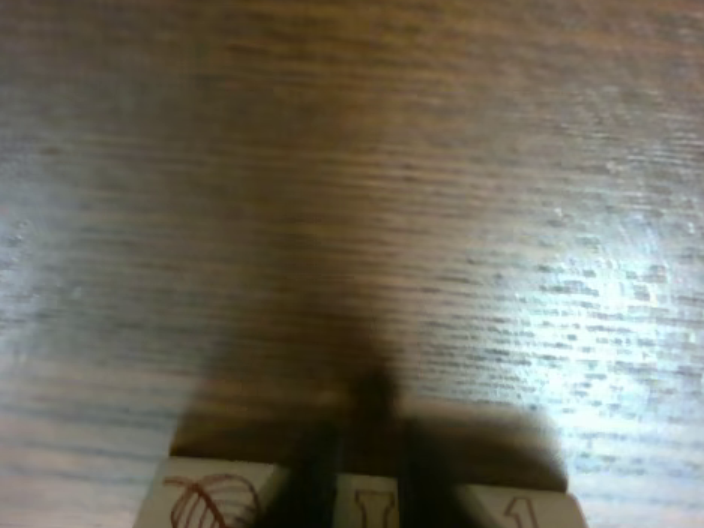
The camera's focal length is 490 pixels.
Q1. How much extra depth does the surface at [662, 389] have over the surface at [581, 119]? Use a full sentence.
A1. Relative to the camera, the surface at [662, 389] is deeper than the surface at [581, 119] by 2.5 centimetres.

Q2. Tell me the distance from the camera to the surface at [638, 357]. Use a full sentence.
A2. The image puts the surface at [638, 357] at a depth of 9.1 centimetres.

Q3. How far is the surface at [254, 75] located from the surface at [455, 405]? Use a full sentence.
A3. Taking depth into account, the surface at [254, 75] and the surface at [455, 405] are 7.2 centimetres apart.

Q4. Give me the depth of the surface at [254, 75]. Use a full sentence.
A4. Measured from the camera, the surface at [254, 75] is 6.9 centimetres away.

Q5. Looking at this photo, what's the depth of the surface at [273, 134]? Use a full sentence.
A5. The image puts the surface at [273, 134] at a depth of 7.3 centimetres.

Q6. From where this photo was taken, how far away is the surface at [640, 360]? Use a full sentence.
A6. The image puts the surface at [640, 360] at a depth of 9.1 centimetres.

